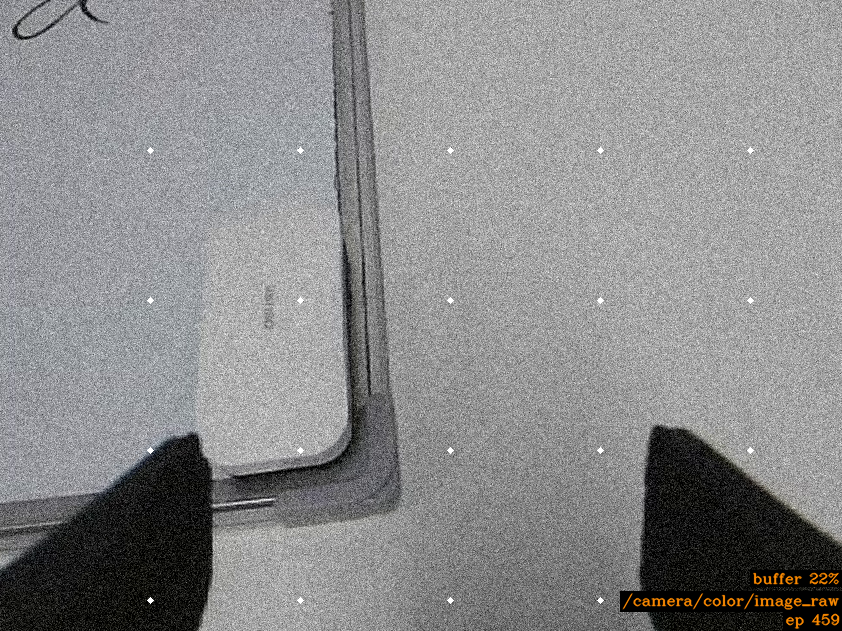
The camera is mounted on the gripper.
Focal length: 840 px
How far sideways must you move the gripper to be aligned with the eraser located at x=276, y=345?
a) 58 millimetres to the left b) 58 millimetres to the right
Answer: a
